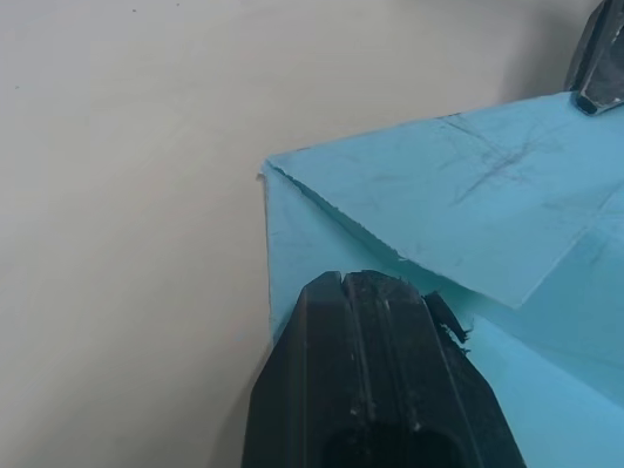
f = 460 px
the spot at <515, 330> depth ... 9.7cm
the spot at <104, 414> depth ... 9.5cm
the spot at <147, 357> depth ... 10.2cm
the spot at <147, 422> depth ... 9.4cm
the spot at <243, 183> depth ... 12.8cm
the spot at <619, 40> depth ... 10.8cm
